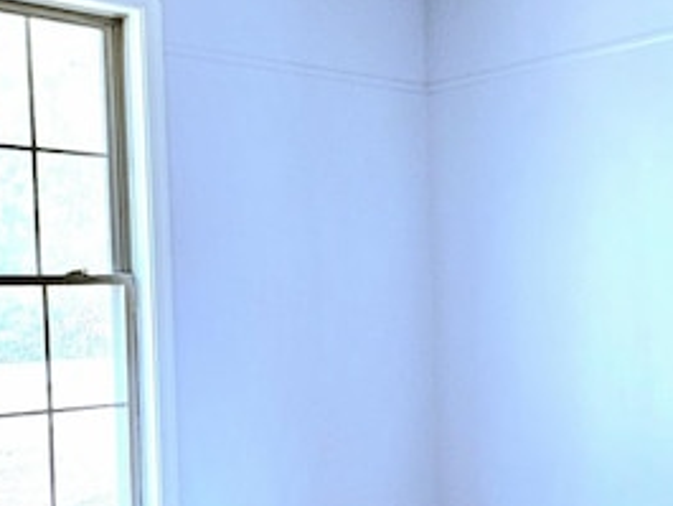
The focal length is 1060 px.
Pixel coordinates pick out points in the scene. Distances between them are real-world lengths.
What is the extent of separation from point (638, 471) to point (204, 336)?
155cm

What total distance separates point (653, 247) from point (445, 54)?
1.26 m

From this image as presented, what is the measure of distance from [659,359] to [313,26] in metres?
1.74

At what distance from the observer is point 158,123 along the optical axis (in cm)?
358

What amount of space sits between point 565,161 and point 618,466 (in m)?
1.10

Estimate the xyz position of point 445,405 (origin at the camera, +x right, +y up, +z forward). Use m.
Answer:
(0.45, -0.62, 4.26)

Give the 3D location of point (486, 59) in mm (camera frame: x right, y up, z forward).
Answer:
(577, 732, 4087)

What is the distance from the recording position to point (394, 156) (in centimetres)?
422

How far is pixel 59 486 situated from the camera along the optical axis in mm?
3436

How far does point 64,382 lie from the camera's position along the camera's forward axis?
136 inches

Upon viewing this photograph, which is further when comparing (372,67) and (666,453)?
(372,67)

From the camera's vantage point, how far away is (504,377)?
401 centimetres

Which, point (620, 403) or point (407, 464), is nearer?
point (620, 403)

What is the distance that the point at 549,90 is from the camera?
12.6 ft

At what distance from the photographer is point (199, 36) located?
3.70 metres

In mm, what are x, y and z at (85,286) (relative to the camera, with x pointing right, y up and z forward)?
(-788, -111, 3474)

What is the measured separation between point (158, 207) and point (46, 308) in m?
0.48

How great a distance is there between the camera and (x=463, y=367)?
4.18 metres

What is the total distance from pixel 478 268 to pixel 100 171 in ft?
4.79

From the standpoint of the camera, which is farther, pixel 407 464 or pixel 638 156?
pixel 407 464

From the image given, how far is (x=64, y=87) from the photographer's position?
11.5 ft
